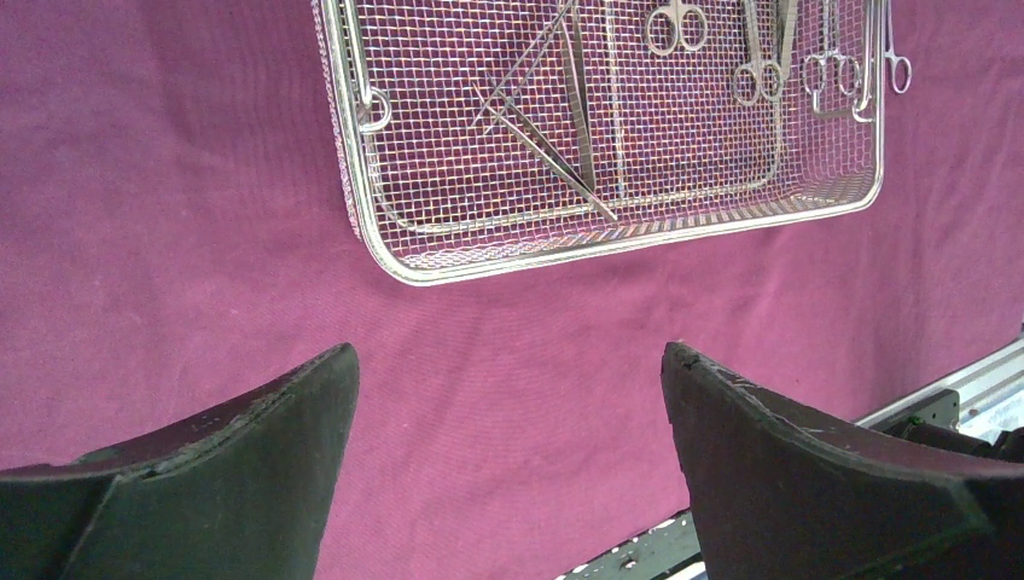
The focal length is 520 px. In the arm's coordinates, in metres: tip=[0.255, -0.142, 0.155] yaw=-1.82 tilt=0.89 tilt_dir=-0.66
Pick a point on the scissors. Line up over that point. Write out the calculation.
Scissors: pixel (751, 69)
Spot straight below the gripper: (393, 304)
Offset right in the picture ≈ 0.260 m
Offset up in the picture ≈ 0.156 m
Picture right, in the arm's axes = (cos(yaw), sin(yaw)) = (cos(-1.82), sin(-1.82)) = (-0.247, -0.969)
Picture up, in the arm's axes = (-sin(yaw), cos(yaw)) = (0.969, -0.247)
Move = offset right × picture right + offset up × picture up = 0.260 × (-0.247, -0.969) + 0.156 × (0.969, -0.247) = (0.087, -0.290) m
Goal = tip + move = (0.255, -0.142) + (0.087, -0.290) = (0.342, -0.432) m
Distance to move = √(0.087² + (-0.290)²) = 0.303 m
Lined up before moving (within 0.02 m)? 0.303 ≥ 0.02, so no
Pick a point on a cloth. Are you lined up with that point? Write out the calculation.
Cloth: pixel (190, 272)
Spot straight below the gripper: (393, 304)
Offset right in the picture ≈ -0.093 m
Offset up in the picture ≈ 0.021 m
Picture right, in the arm's axes = (cos(yaw), sin(yaw)) = (cos(-1.82), sin(-1.82)) = (-0.247, -0.969)
Picture up, in the arm's axes = (-sin(yaw), cos(yaw)) = (0.969, -0.247)
Move = offset right × picture right + offset up × picture up = -0.093 × (-0.247, -0.969) + 0.021 × (0.969, -0.247) = (0.043, 0.085) m
Goal = tip + move = (0.255, -0.142) + (0.043, 0.085) = (0.298, -0.057) m
Distance to move = √(0.043² + 0.085²) = 0.095 m
Lined up (within 0.02 m)? 0.095 ≥ 0.02, so no
